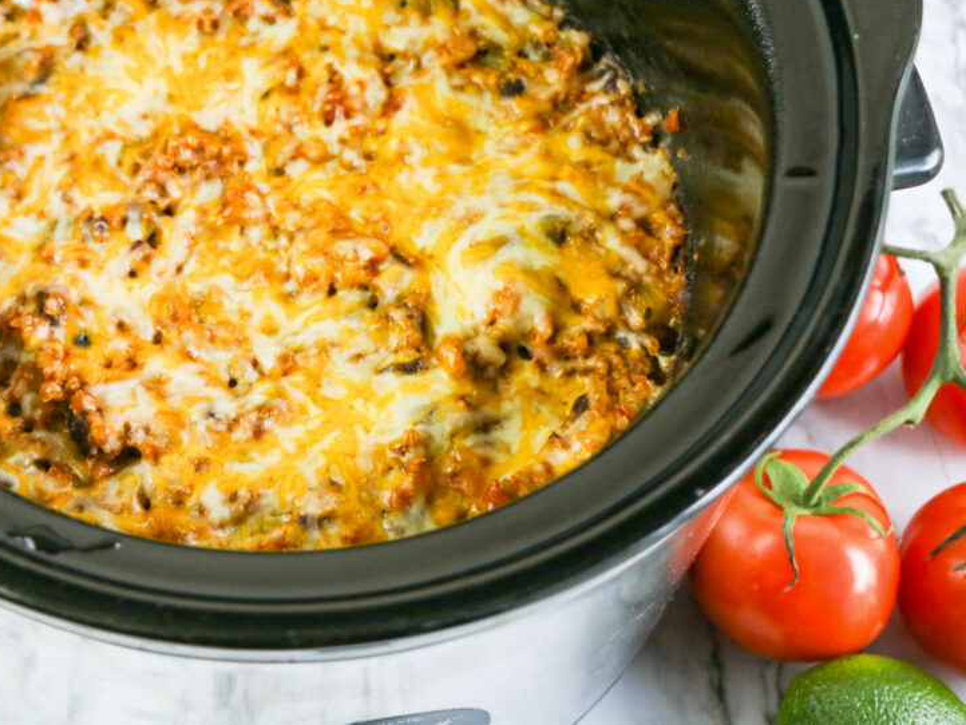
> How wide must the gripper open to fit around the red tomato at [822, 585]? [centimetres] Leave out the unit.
6
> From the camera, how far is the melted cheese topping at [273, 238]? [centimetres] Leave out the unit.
64
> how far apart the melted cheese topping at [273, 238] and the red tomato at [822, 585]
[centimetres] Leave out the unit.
19
